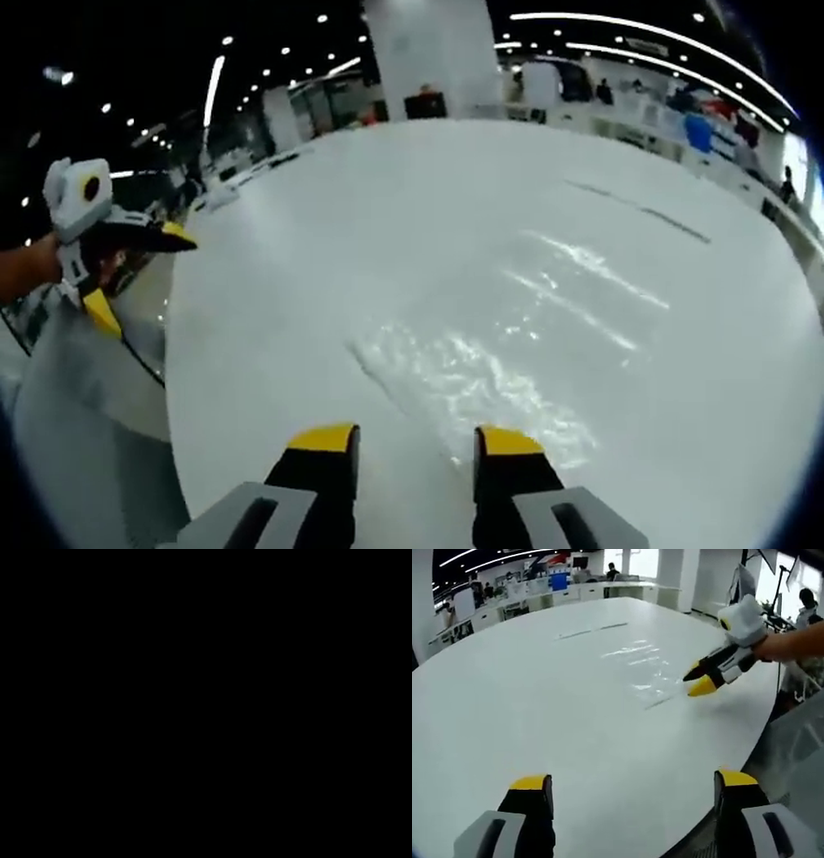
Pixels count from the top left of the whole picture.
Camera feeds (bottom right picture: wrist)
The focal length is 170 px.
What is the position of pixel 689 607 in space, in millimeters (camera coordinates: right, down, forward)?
(1877, -2546, 3770)

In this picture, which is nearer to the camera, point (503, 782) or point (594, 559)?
point (503, 782)

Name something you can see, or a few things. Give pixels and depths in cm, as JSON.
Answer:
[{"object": "desk", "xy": [512, 704], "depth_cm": 29.0}]

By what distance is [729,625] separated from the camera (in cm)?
21.2

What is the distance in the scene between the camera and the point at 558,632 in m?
0.553

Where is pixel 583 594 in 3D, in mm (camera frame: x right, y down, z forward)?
(-552, -1637, 2180)

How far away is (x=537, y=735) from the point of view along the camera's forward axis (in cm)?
24.2

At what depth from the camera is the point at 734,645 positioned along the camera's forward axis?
247mm

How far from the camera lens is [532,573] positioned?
151.94 inches

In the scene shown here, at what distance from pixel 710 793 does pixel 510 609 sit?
4568mm

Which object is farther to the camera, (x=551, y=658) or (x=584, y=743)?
(x=551, y=658)

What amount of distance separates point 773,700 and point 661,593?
155.47 inches

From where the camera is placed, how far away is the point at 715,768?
7.90 inches

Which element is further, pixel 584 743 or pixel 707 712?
pixel 707 712

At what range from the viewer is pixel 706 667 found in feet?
0.934

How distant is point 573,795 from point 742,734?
0.283 meters

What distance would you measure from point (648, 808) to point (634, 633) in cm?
51.5

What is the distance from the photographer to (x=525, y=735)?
0.240 metres
